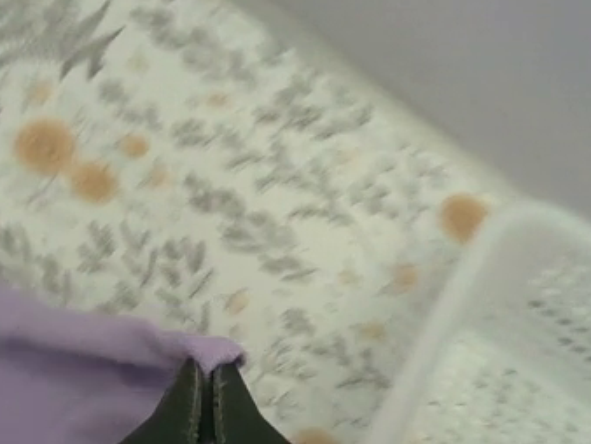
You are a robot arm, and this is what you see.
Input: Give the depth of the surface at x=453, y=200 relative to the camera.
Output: I'd estimate 50.5 centimetres.
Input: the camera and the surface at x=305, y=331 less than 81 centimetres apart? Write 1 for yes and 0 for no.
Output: 1
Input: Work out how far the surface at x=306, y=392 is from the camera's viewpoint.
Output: 41.8 centimetres, roughly.
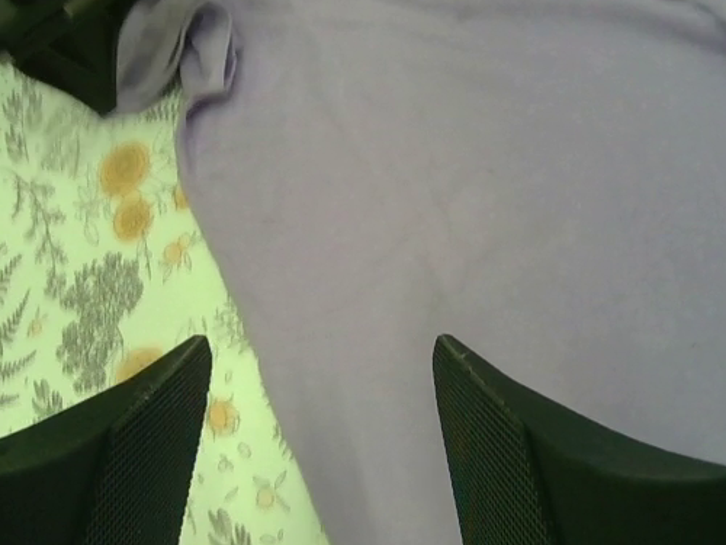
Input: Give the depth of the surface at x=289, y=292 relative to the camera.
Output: I'd estimate 30.5 centimetres.
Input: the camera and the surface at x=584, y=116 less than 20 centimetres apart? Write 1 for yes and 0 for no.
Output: 0
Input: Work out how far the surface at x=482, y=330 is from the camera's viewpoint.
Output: 27.4 centimetres, roughly.
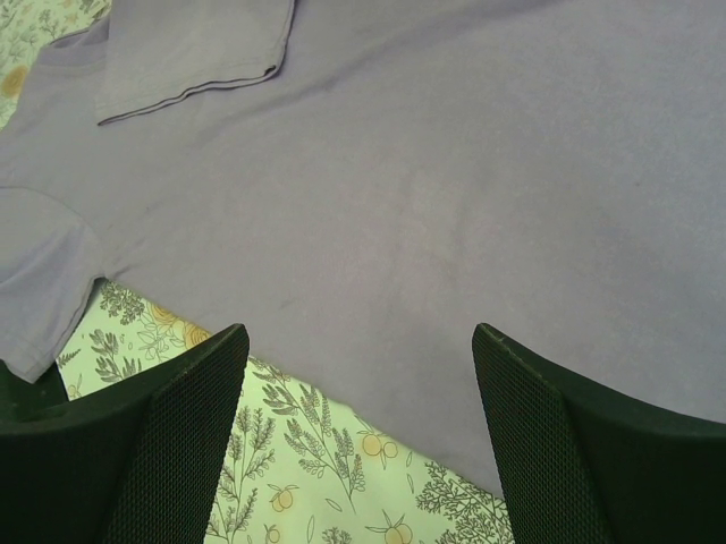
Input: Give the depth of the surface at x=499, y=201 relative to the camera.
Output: I'd estimate 26.3 centimetres.
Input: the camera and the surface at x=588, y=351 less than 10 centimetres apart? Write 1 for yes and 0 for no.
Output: 0
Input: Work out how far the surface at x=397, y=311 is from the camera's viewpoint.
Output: 26.4 centimetres, roughly.
